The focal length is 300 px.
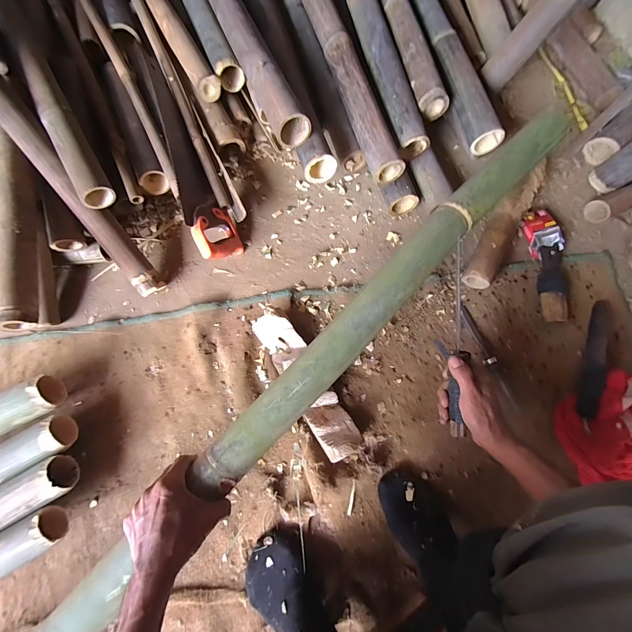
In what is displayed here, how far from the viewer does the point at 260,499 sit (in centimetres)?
54.6

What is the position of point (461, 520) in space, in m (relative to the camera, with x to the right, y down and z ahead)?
(0.254, 0.358, 0.528)

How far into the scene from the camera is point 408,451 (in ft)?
1.891

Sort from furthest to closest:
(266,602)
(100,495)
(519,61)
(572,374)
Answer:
(519,61)
(572,374)
(100,495)
(266,602)

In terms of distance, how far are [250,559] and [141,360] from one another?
0.421 metres

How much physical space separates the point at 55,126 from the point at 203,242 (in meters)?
0.326

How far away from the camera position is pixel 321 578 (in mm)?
525

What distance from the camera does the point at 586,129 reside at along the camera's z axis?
0.759m

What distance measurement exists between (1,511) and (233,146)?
818 mm

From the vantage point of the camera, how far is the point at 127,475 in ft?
1.818

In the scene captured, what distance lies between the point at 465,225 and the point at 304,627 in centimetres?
65.4

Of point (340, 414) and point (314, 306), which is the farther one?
point (314, 306)

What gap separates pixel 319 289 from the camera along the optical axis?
2.185 feet

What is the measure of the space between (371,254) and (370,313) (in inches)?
10.71

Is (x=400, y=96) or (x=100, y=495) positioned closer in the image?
(x=100, y=495)

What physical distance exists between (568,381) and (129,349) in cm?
89.3

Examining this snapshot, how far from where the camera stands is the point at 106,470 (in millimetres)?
557

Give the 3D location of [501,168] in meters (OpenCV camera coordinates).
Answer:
(0.319, -0.253, 0.517)

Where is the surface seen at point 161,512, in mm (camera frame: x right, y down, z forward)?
(-190, 241, 370)

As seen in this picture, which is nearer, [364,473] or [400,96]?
[364,473]

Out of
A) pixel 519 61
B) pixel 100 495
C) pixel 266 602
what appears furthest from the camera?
pixel 519 61

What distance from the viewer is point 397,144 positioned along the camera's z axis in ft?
2.130

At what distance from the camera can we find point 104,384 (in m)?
0.603
